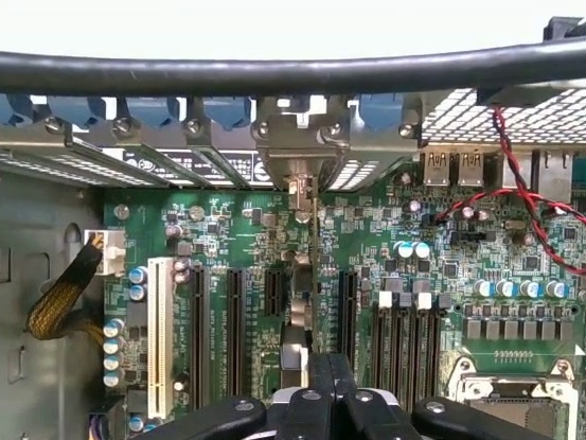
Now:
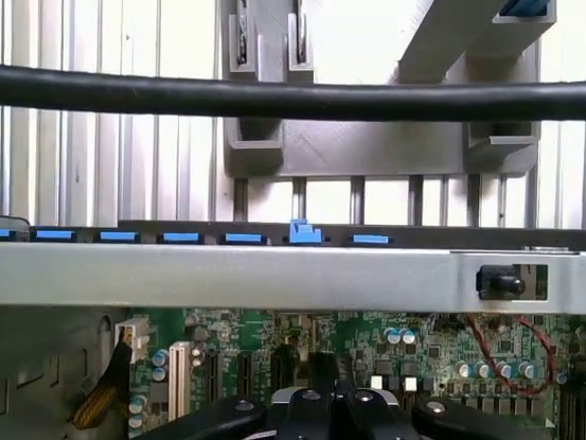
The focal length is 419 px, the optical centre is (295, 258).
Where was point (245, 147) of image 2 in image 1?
hidden
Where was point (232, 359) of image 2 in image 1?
[221, 278]
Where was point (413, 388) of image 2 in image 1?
[427, 306]
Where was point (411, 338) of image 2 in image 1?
[425, 252]
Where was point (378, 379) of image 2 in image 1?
[388, 295]
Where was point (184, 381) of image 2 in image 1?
[166, 302]
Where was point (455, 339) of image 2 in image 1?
[474, 255]
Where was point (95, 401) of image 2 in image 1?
[53, 300]
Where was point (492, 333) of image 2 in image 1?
[516, 248]
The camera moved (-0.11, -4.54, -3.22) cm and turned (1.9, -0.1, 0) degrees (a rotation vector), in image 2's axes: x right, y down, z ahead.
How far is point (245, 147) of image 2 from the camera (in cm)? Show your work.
Match in image 1: hidden, so can't triangulate
Depth ≈ 24.2 cm
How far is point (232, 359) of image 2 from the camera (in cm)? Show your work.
Match in image 1: (221, 278)
Lens distortion: small
Corrected for the turn = (221, 278) rotated by (-1.9, 0.1, 0) degrees = (222, 292)
Disparity in y = 292 - 359 = -67 px
Pixels from centre = 292 - 258 = 34 px
Depth = (focal length × move down - pixels from centre × move ahead) / disparity = (419 × (-4.54) - 34 × (-3.22)) / (-67) = (-1902.26 - (-109.48)) / (-67) = -1792.78 / (-67) = 26.8 cm
